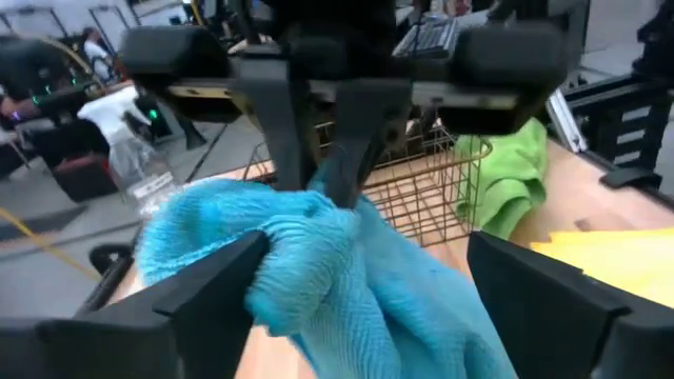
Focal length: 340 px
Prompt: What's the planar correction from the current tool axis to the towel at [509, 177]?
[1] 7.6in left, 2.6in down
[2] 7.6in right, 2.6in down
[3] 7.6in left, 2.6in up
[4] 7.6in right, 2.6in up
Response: 2

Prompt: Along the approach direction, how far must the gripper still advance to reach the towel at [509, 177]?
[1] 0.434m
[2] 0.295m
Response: 2

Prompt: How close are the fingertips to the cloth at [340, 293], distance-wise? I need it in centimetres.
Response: 1.7cm

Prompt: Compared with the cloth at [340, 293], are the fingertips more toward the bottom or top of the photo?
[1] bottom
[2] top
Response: 2

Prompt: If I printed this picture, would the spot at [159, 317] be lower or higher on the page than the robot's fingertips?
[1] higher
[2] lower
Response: 2

